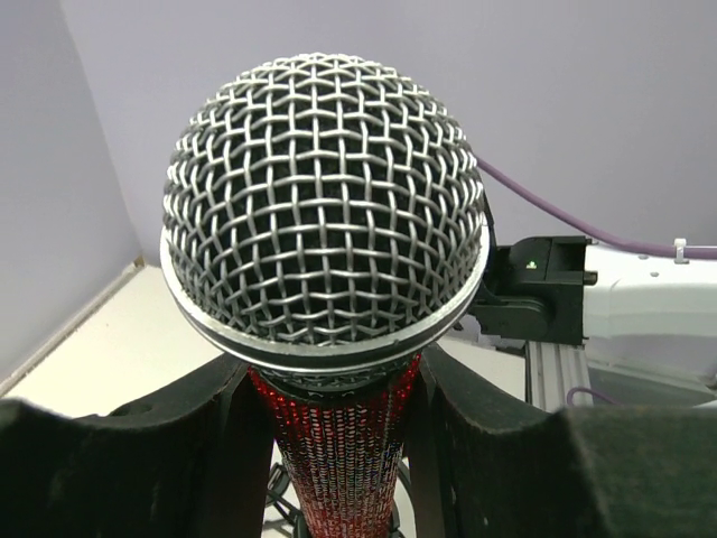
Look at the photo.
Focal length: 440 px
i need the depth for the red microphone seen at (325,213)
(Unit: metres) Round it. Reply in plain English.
0.06 m, roughly.
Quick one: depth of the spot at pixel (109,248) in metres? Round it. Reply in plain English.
0.78 m from the camera.
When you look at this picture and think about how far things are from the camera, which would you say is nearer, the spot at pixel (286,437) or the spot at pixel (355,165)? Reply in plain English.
The spot at pixel (355,165) is the nearer one.
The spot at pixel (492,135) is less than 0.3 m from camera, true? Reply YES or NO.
NO
